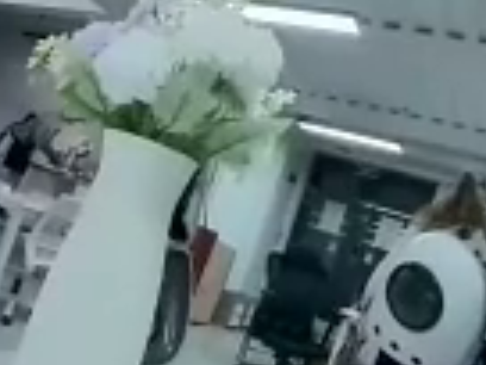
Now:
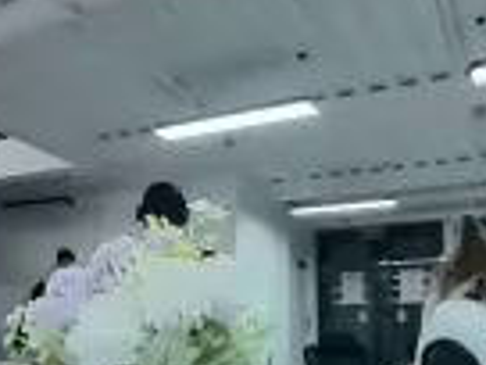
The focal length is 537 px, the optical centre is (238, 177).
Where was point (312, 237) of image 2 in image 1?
[310, 156]
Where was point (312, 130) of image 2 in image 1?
[346, 50]
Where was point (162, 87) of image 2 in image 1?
out of view
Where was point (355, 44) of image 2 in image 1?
out of view
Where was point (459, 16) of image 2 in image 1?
out of view
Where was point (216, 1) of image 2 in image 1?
out of view
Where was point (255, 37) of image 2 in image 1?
out of view
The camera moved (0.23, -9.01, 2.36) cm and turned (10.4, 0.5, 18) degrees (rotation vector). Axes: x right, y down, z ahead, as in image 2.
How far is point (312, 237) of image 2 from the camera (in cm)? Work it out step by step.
In image 1: (310, 156)
Lens distortion: small
With the camera's turn undone = (310, 156) rotated by (-10.4, -0.5, -18) degrees = (311, 232)
Disparity in y = 232 − 237 = -5 px, too small to triangulate
Depth by eye ≈ 560.8 cm
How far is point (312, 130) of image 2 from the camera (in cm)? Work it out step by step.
In image 1: (346, 50)
Lens distortion: small
With the camera's turn undone = (346, 50) rotated by (-10.4, -0.5, -18) degrees = (310, 123)
Disparity in y = 123 − 130 = -7 px, too small to triangulate
Depth by eye ≈ 478.0 cm
